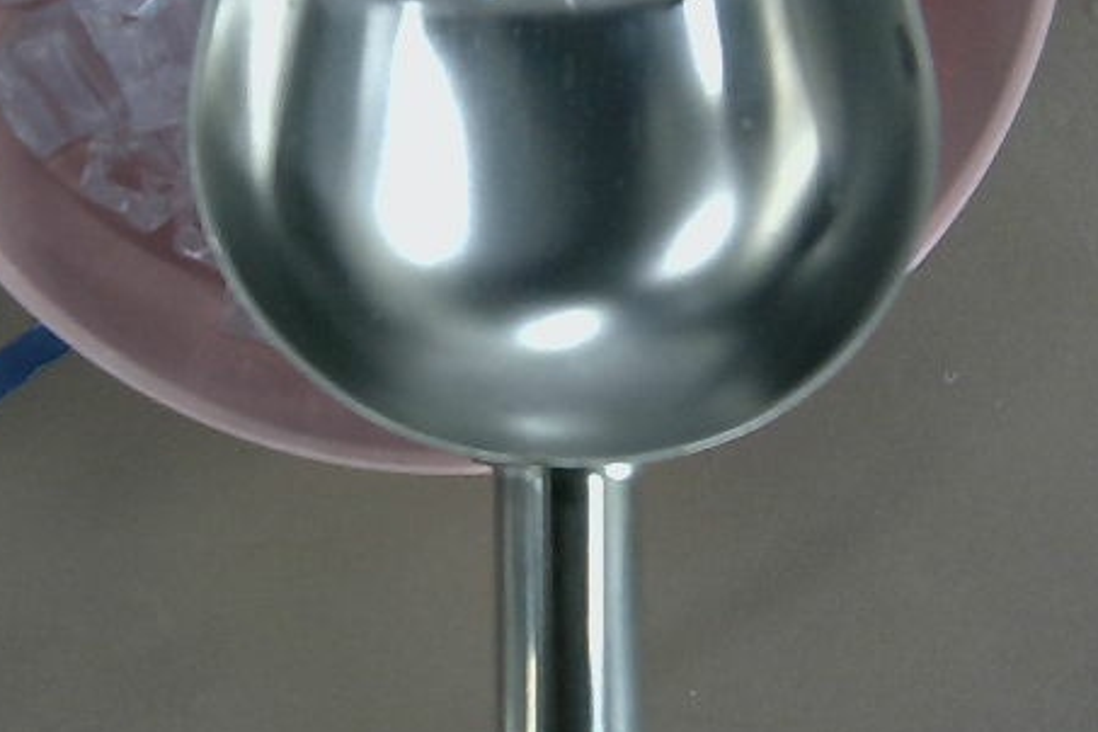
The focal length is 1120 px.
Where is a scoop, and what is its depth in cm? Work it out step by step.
Pixel: (573, 221)
Edges: (238, 295), (880, 311)
Size in pixels = sqrt((880 - 238)^2 + (311 - 295)^2) = 642 px
Physical size: about 7.8 cm
Distance from the camera = focal length * physical size / size in pixels = 1120 * 7.8 / 642 = 13.6 cm
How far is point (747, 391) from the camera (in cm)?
13.4
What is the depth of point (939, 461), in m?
0.279
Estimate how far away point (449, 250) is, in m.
0.135
